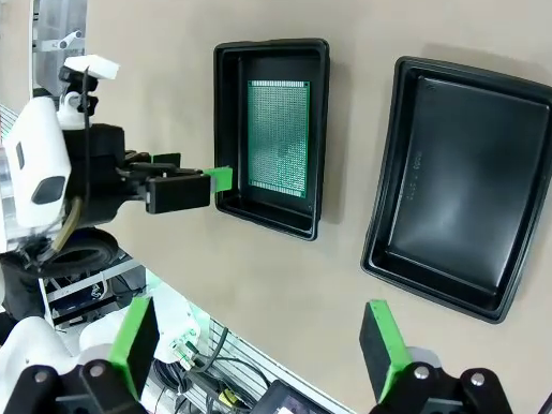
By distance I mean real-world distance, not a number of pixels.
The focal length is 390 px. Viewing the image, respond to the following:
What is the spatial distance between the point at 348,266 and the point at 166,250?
1.073ft

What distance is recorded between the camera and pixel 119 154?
30.3cm

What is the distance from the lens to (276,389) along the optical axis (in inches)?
27.62

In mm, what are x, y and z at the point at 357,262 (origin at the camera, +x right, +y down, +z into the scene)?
(84, 56, 384)

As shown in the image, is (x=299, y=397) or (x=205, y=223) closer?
(x=205, y=223)

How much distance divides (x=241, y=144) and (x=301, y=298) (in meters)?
0.19

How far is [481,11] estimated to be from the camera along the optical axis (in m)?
0.25

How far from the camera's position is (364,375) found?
1.351 ft

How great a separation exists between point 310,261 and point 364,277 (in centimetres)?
6.7

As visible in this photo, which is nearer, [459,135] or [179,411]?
[459,135]

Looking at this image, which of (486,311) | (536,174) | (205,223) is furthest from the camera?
(205,223)

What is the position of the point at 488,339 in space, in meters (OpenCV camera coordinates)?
(0.202, 0.124, 0.310)

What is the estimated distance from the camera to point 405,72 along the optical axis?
0.28 m

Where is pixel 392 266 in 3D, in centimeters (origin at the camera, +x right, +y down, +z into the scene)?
(10.7, 5.4, 33.6)

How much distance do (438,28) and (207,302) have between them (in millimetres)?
476

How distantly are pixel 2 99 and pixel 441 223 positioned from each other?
6.672 feet

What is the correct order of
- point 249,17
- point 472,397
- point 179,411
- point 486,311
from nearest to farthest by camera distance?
point 472,397 → point 486,311 → point 249,17 → point 179,411

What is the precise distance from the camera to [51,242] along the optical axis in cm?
26.2

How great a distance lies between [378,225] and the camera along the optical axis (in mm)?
325

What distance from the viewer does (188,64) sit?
462mm

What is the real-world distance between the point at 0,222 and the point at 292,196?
0.936 feet

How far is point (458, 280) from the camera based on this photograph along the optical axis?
314mm

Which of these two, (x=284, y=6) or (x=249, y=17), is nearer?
(x=284, y=6)
